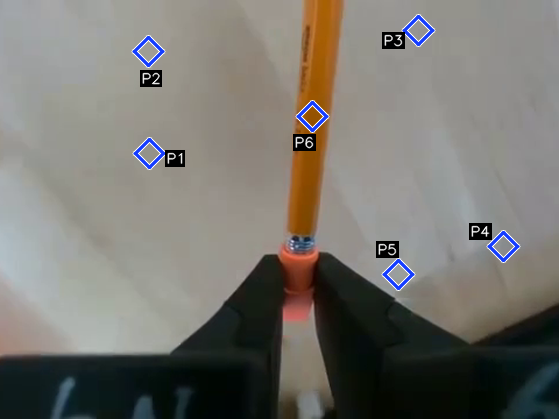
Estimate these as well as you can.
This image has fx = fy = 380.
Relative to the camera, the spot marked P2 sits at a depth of 13.0 cm.
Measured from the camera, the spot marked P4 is 18.1 cm away.
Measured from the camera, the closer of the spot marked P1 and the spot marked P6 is the spot marked P6.
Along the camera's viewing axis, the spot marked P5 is 18.0 cm out.
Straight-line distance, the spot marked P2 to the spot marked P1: 3.7 cm.
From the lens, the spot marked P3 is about 13.9 cm away.
